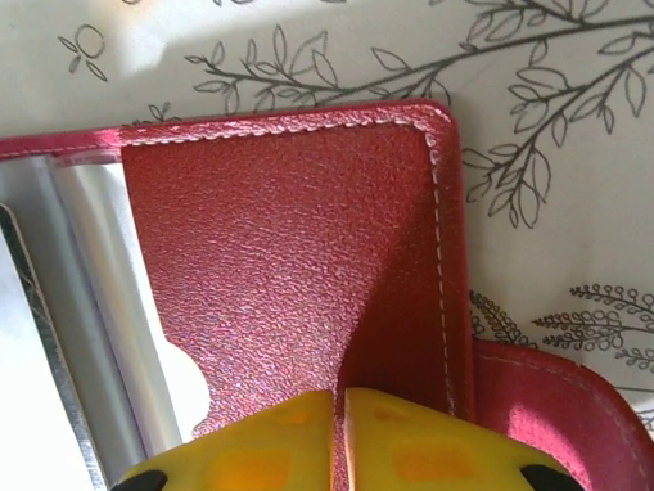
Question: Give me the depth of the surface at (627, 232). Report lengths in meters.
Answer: 0.071 m

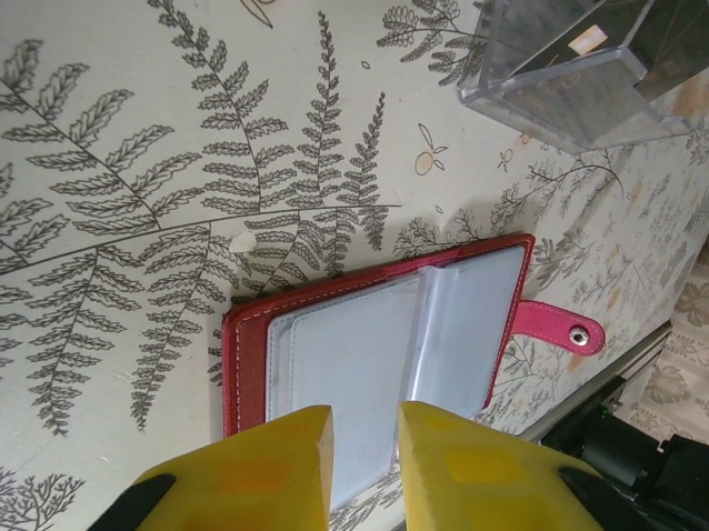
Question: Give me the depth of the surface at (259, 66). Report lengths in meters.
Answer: 0.097 m

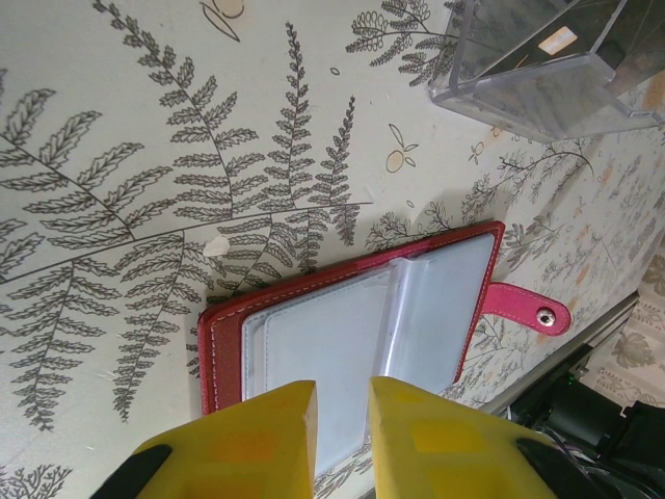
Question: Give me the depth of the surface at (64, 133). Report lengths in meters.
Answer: 0.077 m

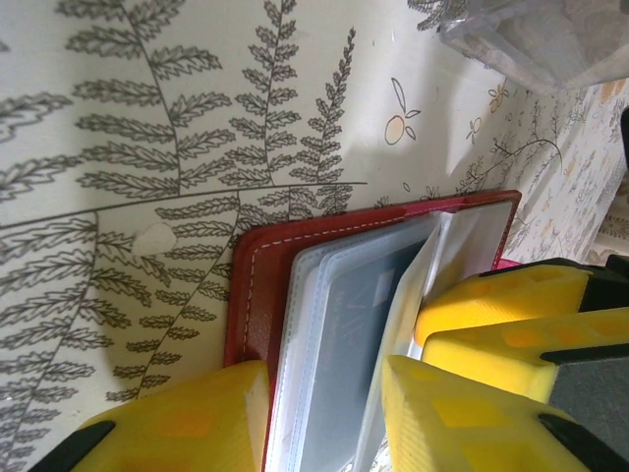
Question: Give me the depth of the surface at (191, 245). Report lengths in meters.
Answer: 0.071 m

